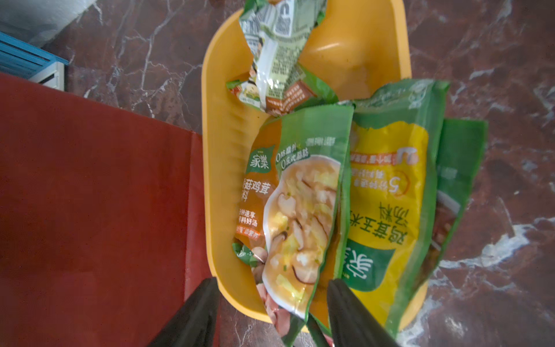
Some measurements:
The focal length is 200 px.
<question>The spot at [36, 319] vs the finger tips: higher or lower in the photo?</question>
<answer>The spot at [36, 319] is lower in the photo.</answer>
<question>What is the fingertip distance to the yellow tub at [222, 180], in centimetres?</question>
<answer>I estimate 12.1 cm.</answer>
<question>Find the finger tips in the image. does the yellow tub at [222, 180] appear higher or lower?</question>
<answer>In the image, the yellow tub at [222, 180] appears higher than the finger tips.</answer>
